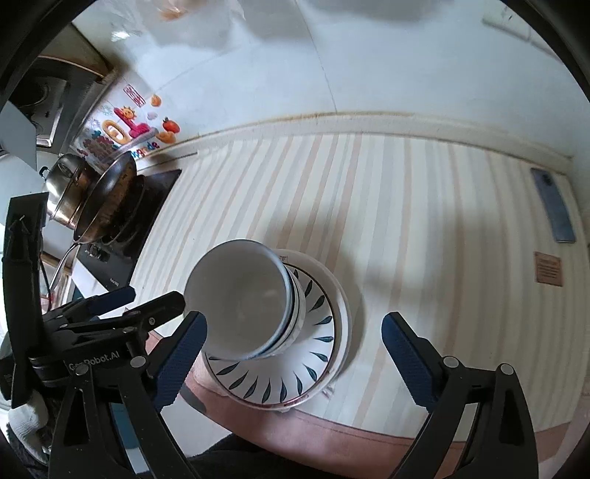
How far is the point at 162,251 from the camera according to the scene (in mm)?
447

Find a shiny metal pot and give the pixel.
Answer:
(66,192)

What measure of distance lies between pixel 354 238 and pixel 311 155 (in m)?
0.193

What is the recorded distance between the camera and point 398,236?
0.938 feet

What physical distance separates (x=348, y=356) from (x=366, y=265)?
118mm

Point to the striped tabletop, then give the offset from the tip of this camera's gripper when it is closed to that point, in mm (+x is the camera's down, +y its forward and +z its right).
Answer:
(406, 221), offset (-78, 160, 156)

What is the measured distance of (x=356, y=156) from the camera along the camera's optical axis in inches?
14.32

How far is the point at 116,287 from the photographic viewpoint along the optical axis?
0.472 meters

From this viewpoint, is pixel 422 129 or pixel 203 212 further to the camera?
pixel 203 212

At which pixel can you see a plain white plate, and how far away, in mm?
[341,295], 245 mm

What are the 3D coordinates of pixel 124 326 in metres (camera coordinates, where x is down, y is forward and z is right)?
(0.046, 0.105, -0.103)

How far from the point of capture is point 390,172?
327 mm

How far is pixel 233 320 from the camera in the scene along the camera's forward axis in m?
0.235

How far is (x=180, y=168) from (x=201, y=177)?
0.426ft

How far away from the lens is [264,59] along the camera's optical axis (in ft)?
0.928

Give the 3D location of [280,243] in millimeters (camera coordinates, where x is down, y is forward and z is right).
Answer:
(-11, 346, -19)

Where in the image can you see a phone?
(555,210)

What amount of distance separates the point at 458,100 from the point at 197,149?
62.8cm

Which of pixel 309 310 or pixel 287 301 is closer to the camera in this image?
pixel 287 301

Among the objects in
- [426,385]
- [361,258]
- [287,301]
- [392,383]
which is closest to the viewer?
[426,385]

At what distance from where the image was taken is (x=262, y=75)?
31.8 centimetres
